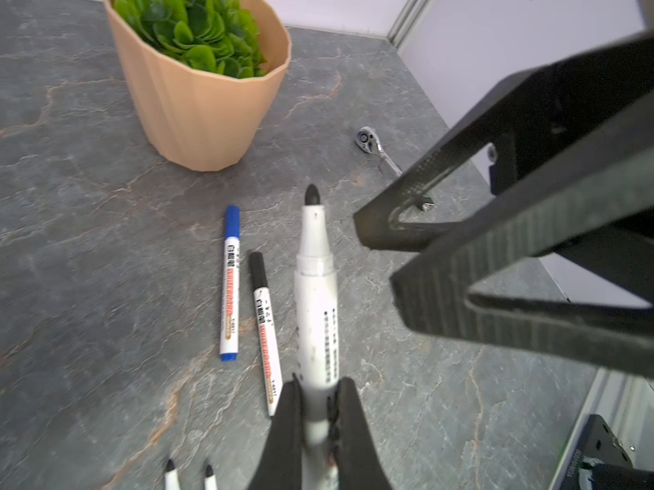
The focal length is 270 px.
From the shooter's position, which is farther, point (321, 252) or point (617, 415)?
point (617, 415)

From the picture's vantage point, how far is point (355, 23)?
22.60 inches

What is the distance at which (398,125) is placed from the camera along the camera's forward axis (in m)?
0.49

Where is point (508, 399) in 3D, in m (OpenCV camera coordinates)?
(0.221, 0.177, 0.353)

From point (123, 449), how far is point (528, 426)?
1.384 ft

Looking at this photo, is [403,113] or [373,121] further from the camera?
[403,113]

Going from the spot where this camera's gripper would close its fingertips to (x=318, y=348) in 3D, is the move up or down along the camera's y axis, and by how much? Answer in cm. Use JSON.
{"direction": "up", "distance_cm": 2.0}

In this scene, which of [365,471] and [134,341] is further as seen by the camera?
[134,341]

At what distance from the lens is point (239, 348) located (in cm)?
23.8

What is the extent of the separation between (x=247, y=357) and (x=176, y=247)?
0.11 meters

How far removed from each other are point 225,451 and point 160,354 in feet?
0.28

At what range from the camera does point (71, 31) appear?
0.929ft

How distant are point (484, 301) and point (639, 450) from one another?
60.5 cm

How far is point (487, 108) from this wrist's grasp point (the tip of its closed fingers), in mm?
112

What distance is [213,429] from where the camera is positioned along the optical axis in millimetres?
207

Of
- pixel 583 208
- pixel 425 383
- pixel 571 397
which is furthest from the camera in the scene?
pixel 571 397

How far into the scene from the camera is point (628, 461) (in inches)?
15.56

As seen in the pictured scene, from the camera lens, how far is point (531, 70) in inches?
3.82

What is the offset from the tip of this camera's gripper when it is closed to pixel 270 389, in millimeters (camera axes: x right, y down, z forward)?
(-41, 62, 131)

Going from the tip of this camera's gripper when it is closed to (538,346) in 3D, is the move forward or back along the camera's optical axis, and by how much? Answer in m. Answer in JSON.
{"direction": "back", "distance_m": 0.031}

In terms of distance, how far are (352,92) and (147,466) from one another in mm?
510

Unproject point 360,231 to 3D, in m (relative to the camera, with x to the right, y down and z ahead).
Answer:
(0.013, -0.005, 0.109)

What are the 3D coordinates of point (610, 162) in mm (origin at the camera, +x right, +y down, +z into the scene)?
(47, -13, 49)

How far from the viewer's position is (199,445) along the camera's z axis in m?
0.20

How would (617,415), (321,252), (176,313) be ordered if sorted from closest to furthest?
(321,252)
(176,313)
(617,415)

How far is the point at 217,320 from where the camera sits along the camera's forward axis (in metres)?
0.24

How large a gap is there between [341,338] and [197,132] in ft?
0.73
